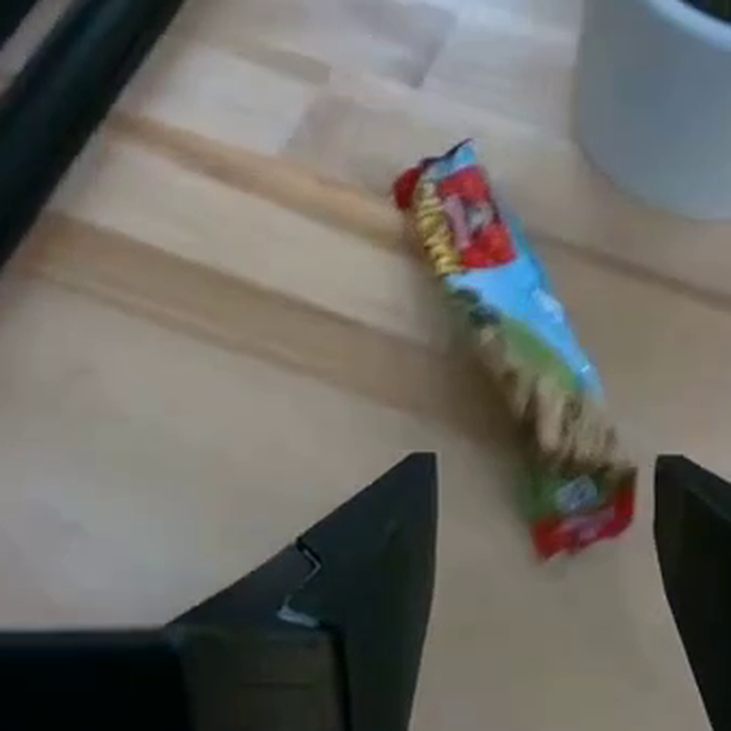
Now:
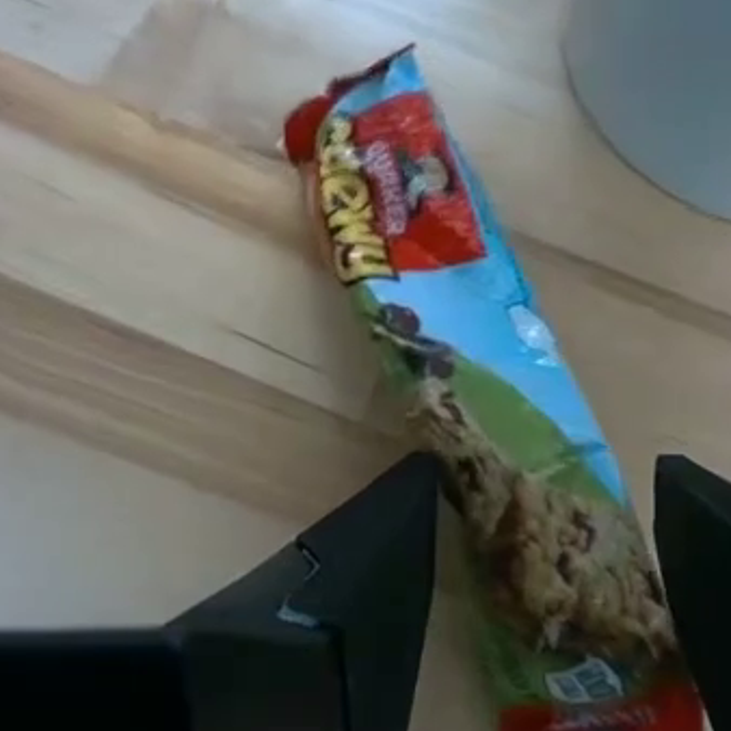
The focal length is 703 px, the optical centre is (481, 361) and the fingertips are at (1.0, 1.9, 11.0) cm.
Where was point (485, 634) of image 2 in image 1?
[524, 475]
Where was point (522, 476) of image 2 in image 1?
[540, 380]
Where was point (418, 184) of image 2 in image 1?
[477, 219]
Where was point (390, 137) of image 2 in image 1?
[459, 192]
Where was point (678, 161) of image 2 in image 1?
[645, 181]
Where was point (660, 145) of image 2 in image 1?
[632, 173]
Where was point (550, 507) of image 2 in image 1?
[556, 397]
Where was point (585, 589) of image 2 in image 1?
[576, 439]
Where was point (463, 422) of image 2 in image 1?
[506, 351]
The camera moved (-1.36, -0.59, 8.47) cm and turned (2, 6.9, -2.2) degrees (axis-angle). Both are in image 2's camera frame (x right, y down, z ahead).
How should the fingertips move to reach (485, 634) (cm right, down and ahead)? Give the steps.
In image 1: (524, 475)
Lens distortion: small
Corrected for the turn = (524, 475) rotated by (-2, -6.9, 2.2) degrees = (434, 500)
Disparity in y = 500 - 634 = -134 px
Pixels from centre = 500 - 361 = 139 px
Depth = (focal length * move down - pixels from centre * move ahead) / disparity = (703 * (-0.59) - 139 * 8.47) / (-134) = (-414.77 - 1177.33) / (-134) = -1592.1 / (-134) = 11.9 cm
Right of the camera = (x - centre x) * depth / focal length = (485 - 481) * 11.9 / 703 = 0.1 cm
Down from the camera = (y - centre y) * depth / focal length = (634 - 361) * 11.9 / 703 = 4.6 cm
Offset = (right, down, depth) - fingertips = (0.1, 4.6, 11.9) - (1.0, 1.9, 11.0) = (-0.9, 2.7, 0.9) cm
Is that point where the fingertips would close? no
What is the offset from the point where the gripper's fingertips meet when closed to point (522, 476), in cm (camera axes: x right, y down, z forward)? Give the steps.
In image 1: (540, 380)
Lens distortion: small
Corrected for the turn = (540, 380) rotated by (-2, -6.9, 2.2) degrees = (454, 405)
Disparity in y = 405 - 476 = -71 px
Pixels from centre = 405 - 361 = 44 px
Depth = (focal length * move down - pixels from centre * move ahead) / disparity = (703 * (-0.59) - 44 * 8.47) / (-71) = (-414.77 - 372.68) / (-71) = -787.45 / (-71) = 11.1 cm
Right of the camera = (x - centre x) * depth / focal length = (522 - 481) * 11.1 / 703 = 0.6 cm
Down from the camera = (y - centre y) * depth / focal length = (476 - 361) * 11.1 / 703 = 1.8 cm
Offset = (right, down, depth) - fingertips = (0.6, 1.8, 11.1) - (1.0, 1.9, 11.0) = (-0.4, -0.1, 0.1) cm
Is that point where the fingertips would close? yes
